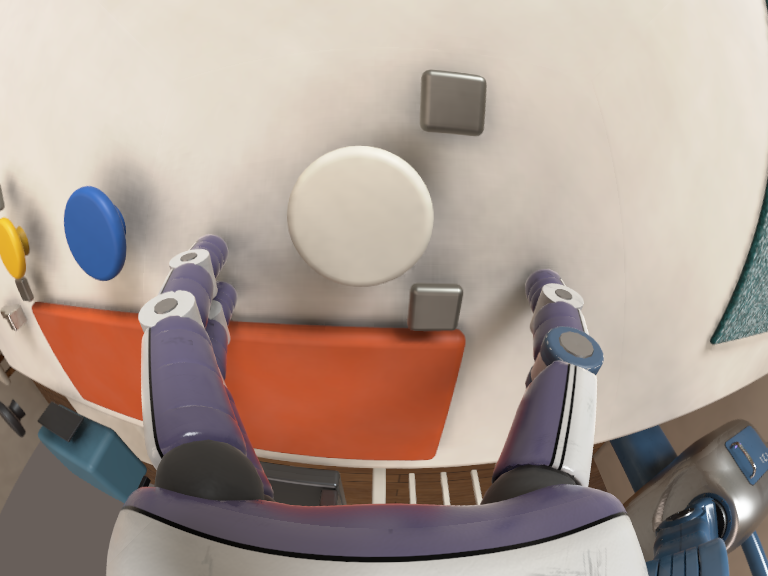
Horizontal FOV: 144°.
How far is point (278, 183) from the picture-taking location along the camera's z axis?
11.7 cm

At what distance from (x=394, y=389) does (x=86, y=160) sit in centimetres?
21.9

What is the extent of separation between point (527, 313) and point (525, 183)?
2.67 inches

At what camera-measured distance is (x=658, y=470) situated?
0.436m

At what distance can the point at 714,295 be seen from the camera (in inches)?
5.59

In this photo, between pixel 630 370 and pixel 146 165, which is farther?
pixel 630 370

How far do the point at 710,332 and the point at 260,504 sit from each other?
13.31 inches

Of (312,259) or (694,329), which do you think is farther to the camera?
(694,329)

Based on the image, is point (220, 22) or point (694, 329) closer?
point (220, 22)

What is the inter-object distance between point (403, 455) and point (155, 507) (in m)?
0.196

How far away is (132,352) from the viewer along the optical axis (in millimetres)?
152

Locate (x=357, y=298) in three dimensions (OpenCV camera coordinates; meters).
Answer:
(-0.012, 0.005, 0.144)

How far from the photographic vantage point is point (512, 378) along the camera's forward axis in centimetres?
17.2

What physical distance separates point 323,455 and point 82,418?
0.317 meters

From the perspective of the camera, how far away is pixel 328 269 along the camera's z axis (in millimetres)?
102

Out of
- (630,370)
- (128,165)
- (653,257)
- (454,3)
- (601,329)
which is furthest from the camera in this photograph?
(630,370)

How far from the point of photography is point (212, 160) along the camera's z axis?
0.362 ft

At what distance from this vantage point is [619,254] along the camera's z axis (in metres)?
0.130

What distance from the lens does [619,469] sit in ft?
4.674

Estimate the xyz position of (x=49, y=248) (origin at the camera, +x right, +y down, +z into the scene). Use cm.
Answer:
(-24.6, -2.9, 12.7)

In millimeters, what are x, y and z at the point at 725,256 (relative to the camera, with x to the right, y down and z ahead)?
(257, -24, 125)

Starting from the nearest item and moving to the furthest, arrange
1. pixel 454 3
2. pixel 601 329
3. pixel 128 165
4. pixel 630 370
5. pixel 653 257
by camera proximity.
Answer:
pixel 454 3 → pixel 128 165 → pixel 653 257 → pixel 601 329 → pixel 630 370
